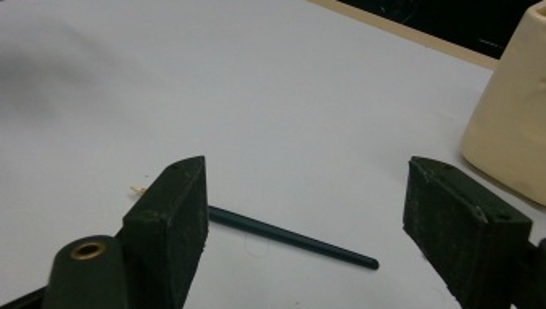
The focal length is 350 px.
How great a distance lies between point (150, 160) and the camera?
24.3 cm

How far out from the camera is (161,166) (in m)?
0.239

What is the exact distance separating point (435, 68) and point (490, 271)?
37.4 centimetres

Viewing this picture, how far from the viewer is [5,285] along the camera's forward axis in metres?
0.168

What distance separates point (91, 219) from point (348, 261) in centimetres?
14.8

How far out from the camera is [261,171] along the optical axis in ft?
0.793

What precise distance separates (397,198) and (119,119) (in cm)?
21.5

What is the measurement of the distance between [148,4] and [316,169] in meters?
0.382

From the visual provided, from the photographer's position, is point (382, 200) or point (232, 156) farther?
point (232, 156)

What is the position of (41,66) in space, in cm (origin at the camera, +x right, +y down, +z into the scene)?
(-22.0, -8.3, 33.3)

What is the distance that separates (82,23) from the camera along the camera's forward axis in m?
0.418

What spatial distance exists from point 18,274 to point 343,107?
0.257 m

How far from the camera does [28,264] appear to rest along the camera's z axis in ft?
0.580

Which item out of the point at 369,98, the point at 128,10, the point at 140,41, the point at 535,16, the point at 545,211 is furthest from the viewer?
the point at 128,10

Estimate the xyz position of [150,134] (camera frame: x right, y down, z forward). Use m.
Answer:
(-0.092, -0.015, 0.265)

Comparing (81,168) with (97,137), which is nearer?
(81,168)

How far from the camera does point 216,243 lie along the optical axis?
0.637ft

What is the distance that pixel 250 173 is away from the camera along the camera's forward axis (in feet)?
0.787

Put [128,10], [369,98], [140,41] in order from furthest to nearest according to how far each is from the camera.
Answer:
[128,10]
[140,41]
[369,98]

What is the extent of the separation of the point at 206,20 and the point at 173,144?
0.844ft

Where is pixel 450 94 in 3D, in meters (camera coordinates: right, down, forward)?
(0.175, -0.060, 0.343)

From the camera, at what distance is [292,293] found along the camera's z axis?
0.572 feet

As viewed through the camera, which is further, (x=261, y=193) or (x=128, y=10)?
(x=128, y=10)
